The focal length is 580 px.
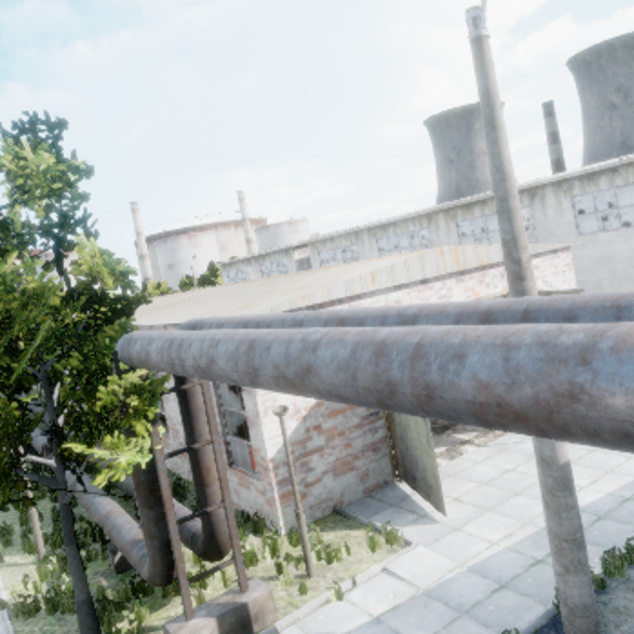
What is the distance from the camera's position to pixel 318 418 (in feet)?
46.4

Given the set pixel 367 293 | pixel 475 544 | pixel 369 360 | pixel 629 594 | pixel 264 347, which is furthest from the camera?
pixel 367 293

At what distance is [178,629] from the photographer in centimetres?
959

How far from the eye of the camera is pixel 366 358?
387 centimetres

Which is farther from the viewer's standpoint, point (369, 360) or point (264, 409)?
point (264, 409)

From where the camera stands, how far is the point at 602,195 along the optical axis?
4485cm

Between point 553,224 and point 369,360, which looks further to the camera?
point 553,224

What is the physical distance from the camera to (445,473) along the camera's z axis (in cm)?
1535

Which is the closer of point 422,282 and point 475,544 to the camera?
point 475,544

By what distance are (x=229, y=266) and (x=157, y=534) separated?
56207 mm

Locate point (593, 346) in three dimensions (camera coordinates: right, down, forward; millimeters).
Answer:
(1220, 122, 2589)

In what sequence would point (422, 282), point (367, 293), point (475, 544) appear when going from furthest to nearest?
point (422, 282) → point (367, 293) → point (475, 544)

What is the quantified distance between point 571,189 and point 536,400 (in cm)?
3025

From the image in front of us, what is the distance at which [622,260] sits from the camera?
28314 millimetres

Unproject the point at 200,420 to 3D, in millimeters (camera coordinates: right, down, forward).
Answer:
(-2054, 1799, 10374)

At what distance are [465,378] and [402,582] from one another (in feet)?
29.2

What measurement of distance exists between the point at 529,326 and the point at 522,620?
7.94 m

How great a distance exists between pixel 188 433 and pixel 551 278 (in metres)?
13.8

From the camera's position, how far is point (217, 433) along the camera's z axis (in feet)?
33.0

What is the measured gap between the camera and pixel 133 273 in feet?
34.3

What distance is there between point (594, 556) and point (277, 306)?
7.82 meters

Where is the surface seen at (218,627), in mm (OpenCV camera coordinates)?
(-1596, 5008, 9757)

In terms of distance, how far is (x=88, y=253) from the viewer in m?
9.56
